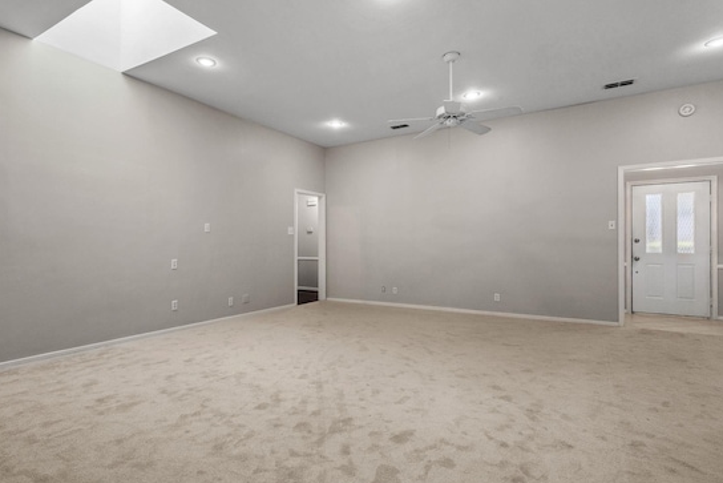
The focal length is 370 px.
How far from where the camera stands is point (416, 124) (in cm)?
607

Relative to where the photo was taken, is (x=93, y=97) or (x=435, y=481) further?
(x=93, y=97)

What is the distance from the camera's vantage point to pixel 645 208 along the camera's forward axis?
20.8 feet

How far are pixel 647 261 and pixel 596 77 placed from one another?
3.44 meters

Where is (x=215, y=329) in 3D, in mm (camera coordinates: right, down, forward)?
(-1961, 1182, 4746)

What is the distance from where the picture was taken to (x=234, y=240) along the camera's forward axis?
552cm

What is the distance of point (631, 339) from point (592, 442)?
10.1ft

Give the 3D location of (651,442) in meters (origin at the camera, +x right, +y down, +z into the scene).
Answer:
(1.63, 1.14, 2.14)

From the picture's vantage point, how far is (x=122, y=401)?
98.4 inches

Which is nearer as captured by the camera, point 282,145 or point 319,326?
point 319,326

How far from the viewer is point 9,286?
317cm

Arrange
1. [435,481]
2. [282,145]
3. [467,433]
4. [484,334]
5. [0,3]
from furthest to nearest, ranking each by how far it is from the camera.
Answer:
[282,145] → [484,334] → [0,3] → [467,433] → [435,481]

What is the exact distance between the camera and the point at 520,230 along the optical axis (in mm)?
5859

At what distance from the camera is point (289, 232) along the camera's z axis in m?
6.63

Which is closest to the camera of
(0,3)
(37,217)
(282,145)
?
(0,3)

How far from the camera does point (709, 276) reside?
5.89 m

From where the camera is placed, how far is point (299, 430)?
2.15 m

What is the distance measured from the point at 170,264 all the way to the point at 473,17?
4.31 m

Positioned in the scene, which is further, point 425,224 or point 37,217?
point 425,224

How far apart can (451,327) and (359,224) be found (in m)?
2.95

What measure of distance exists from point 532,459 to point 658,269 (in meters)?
5.92

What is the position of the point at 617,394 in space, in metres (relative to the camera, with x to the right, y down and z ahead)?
(1.91, 1.15, 2.85)

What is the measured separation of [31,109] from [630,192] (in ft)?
27.0
